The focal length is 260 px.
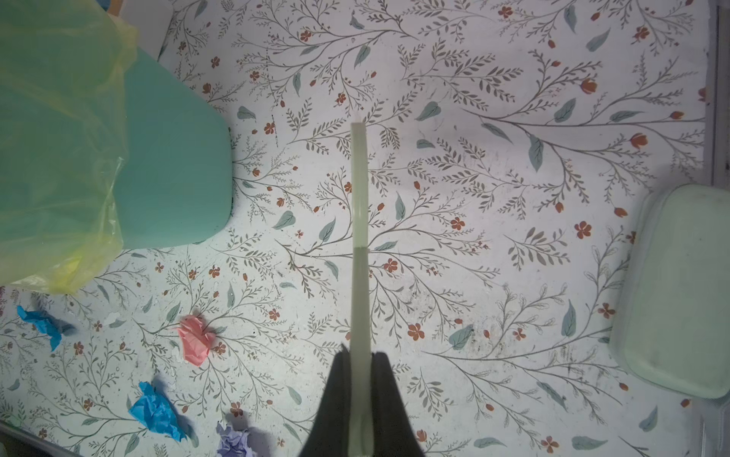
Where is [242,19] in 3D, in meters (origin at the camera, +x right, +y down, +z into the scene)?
(-0.182, -0.287, 0.386)

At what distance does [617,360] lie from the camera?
0.794ft

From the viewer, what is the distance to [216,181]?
1.066 ft

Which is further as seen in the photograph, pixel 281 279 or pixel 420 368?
pixel 281 279

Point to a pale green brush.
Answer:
(358, 198)

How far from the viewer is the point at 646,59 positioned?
276mm

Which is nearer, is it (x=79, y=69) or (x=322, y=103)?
(x=79, y=69)

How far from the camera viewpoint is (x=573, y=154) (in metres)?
0.281

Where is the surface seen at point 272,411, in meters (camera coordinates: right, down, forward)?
(-0.114, 0.222, 0.320)

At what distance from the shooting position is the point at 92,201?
0.594ft

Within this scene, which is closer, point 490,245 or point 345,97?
point 490,245

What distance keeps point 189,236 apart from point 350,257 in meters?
0.192

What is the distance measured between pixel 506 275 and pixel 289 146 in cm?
30.8

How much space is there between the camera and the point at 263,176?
1.160 feet

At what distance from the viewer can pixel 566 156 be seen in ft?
0.926

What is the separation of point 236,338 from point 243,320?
0.025m

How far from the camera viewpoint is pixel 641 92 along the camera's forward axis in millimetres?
274

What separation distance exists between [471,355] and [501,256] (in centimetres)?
10.8
